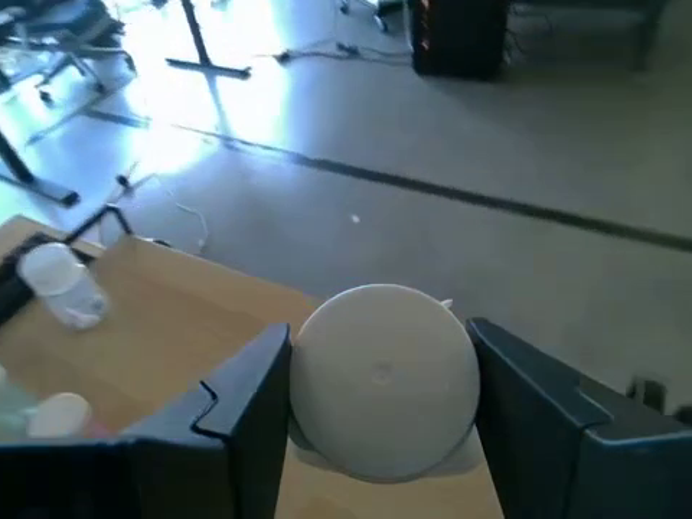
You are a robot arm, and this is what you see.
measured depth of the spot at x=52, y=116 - 2.7 metres.
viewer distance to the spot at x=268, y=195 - 2.0 metres.
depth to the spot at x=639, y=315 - 1.4 metres.
